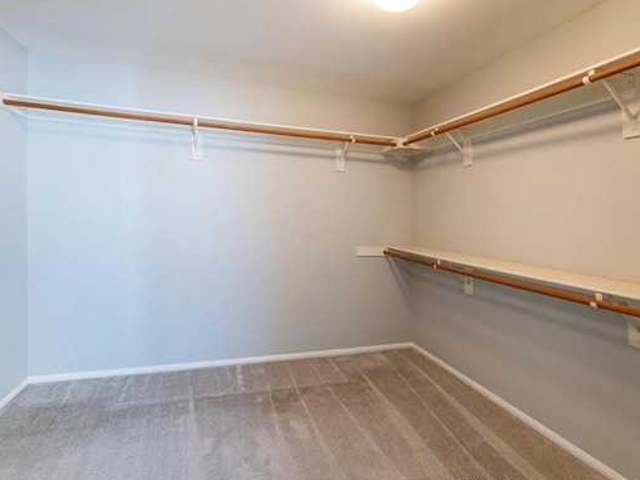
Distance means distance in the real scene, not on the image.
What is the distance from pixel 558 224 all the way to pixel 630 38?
0.96m

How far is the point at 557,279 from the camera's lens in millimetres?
1688

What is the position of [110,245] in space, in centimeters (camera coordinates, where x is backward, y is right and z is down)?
(-259, -160, 3)

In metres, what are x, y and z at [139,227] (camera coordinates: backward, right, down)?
(-2.64, -1.41, -0.10)

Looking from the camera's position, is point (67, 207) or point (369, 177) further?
point (369, 177)

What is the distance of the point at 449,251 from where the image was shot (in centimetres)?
281

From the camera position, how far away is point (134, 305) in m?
2.67

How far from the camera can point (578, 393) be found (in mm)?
1844

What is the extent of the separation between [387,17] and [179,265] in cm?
228

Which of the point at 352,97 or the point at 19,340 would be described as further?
the point at 352,97

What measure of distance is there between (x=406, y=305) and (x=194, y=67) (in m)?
2.79

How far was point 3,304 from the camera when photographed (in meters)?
2.17

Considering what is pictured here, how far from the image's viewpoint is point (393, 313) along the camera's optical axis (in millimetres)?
3321

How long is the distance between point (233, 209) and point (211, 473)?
1824 millimetres

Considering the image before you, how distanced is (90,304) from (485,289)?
2.94 metres

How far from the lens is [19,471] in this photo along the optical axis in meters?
1.67

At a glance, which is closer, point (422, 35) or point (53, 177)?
point (422, 35)

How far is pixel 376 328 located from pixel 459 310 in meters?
0.85

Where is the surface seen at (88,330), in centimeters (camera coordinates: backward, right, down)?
(-259, -175, 68)

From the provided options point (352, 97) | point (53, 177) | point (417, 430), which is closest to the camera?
point (417, 430)

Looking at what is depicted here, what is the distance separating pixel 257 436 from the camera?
1.96 metres

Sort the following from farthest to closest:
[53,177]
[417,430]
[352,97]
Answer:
[352,97] > [53,177] > [417,430]

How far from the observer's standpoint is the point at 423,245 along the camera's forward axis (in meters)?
3.18
